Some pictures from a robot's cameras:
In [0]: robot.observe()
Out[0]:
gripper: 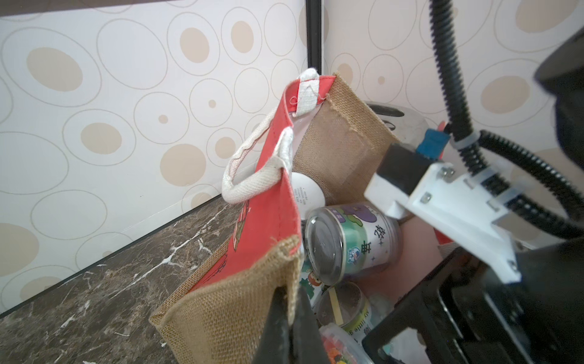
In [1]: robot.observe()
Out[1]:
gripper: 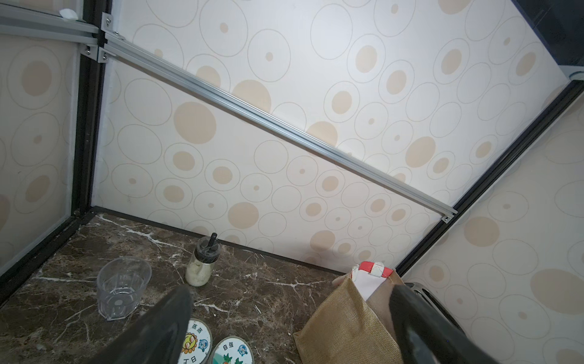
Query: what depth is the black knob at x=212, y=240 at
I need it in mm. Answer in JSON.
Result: {"result_mm": 504}
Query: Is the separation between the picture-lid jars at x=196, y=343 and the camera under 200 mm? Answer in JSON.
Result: {"result": false}
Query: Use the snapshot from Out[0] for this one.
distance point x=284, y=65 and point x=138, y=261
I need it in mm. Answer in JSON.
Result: {"result_mm": 567}
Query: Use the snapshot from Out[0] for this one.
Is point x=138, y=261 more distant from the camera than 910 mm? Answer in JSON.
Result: {"result": false}
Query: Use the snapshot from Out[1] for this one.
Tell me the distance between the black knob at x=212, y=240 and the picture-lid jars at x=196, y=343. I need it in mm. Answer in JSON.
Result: {"result_mm": 197}
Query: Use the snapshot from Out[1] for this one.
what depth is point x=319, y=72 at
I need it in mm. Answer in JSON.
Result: {"result_mm": 528}
